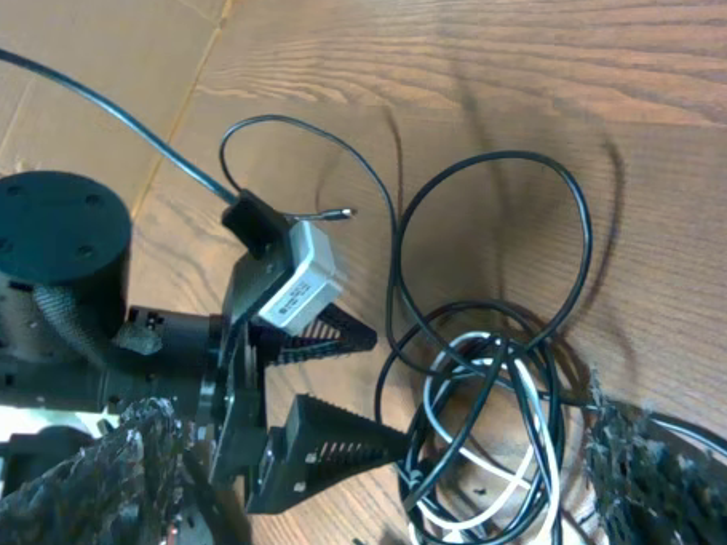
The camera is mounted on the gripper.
Operator: Tell which is farther away: the point at (2, 43) or the point at (424, 338).
Robot: The point at (2, 43).
Operator: ok so the point at (611, 379) and the point at (468, 219), which one is further away from the camera in this shot
Robot: The point at (468, 219).
Operator: Looking at this photo, what's the depth of the point at (197, 120), in centimetres?
Robot: 84.3 cm.
Operator: which is nearer, the point at (382, 421) or the point at (313, 162)
Robot: The point at (382, 421).
Operator: Next, the distance between the point at (382, 421) and the point at (611, 379). [centimetres]
Robot: 15.8 cm.
Operator: What is the Euclidean distance between the point at (468, 219) and the point at (2, 43), in centimetres?
Robot: 77.6 cm.
